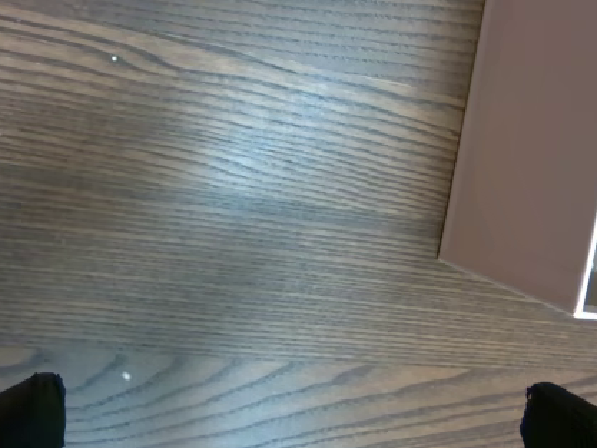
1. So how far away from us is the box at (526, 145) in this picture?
21.7 cm
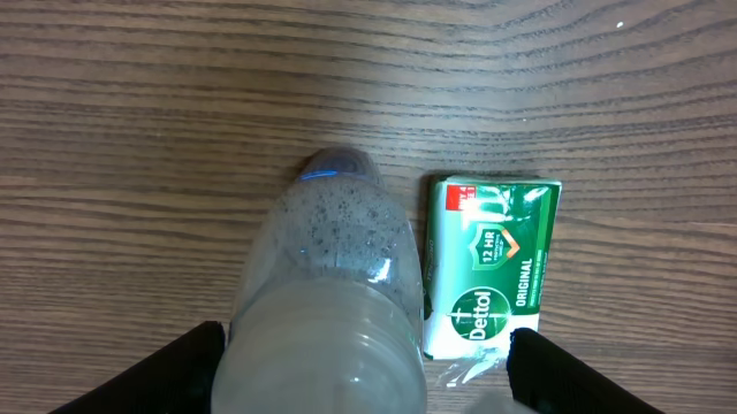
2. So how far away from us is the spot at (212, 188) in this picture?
18.1 cm
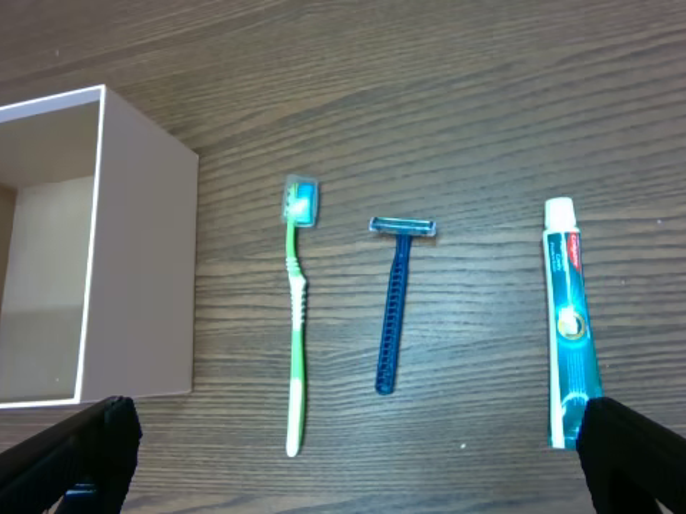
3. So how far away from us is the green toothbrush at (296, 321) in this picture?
31.5 cm
